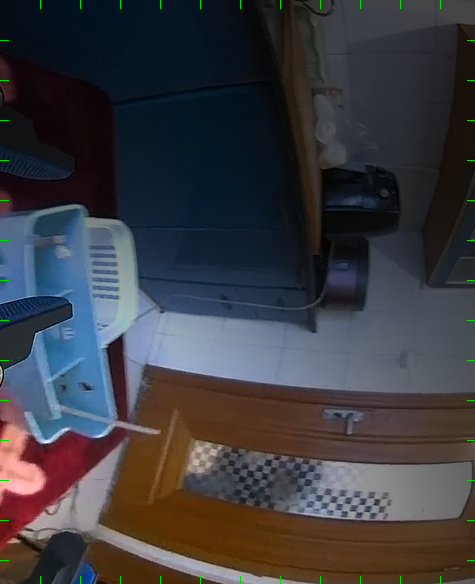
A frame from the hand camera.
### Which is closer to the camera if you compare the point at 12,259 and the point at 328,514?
the point at 12,259

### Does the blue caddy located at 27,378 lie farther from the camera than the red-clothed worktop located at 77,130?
no

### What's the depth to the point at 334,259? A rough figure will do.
1.4 metres

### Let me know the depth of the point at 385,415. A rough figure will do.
1.4 metres

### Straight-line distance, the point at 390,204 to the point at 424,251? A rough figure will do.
0.7 metres

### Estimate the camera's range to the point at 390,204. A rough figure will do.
1.1 metres

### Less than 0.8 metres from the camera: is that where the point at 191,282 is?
no

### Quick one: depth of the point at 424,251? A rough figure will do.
1.6 metres

